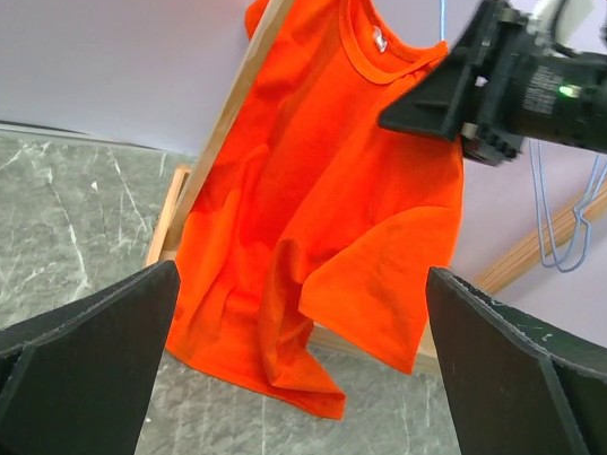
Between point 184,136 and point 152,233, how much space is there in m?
0.228

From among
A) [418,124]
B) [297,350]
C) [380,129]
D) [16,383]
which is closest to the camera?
[16,383]

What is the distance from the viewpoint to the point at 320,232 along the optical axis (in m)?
0.427

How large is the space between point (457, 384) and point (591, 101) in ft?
0.753

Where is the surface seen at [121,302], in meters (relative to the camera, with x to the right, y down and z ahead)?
(-0.045, 0.018, 0.110)

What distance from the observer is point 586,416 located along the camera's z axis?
0.059 meters

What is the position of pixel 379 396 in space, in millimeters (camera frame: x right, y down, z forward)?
(115, 256, 666)

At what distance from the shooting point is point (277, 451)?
0.541m

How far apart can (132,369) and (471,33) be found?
302 millimetres

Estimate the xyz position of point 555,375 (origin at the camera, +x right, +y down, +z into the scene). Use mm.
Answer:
(39, 23, 67)

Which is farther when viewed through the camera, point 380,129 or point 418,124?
point 380,129

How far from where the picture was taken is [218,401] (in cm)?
54.8

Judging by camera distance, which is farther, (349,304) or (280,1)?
(280,1)

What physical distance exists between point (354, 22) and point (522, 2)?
1.692 ft

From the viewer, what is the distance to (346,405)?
0.630m

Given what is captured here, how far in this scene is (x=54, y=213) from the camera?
611mm

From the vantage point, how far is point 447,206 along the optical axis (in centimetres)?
34.4

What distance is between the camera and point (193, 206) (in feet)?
1.976

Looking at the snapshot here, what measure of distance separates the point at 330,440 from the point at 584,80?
510 millimetres

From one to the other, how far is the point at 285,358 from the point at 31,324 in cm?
53.4

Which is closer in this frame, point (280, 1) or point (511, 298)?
point (280, 1)

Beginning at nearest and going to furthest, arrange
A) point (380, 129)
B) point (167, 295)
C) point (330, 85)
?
1. point (167, 295)
2. point (380, 129)
3. point (330, 85)

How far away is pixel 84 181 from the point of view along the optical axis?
26.37 inches
